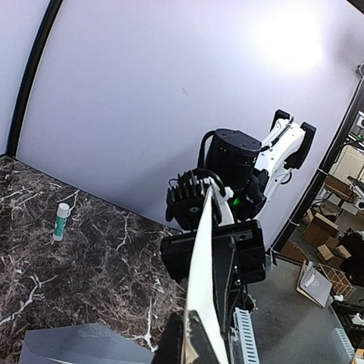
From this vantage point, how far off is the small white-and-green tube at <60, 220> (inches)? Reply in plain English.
From the lens, the small white-and-green tube at <60, 220> is about 20.0 in away.

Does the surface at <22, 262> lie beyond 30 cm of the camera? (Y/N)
Y

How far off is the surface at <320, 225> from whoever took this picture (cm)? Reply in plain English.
Looking through the camera, the surface at <320, 225> is about 346.9 cm away.

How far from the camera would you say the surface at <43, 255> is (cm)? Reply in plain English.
Measured from the camera, the surface at <43, 255> is 47.0 cm away.

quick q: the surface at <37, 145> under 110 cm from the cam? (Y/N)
Y

